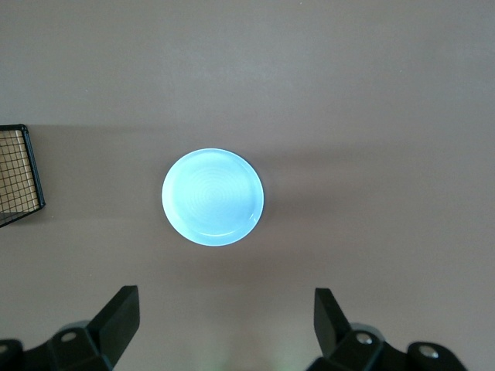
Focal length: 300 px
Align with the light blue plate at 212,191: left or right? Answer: left
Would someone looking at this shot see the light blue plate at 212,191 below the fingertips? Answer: no
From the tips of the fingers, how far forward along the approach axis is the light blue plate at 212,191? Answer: 39.9 centimeters
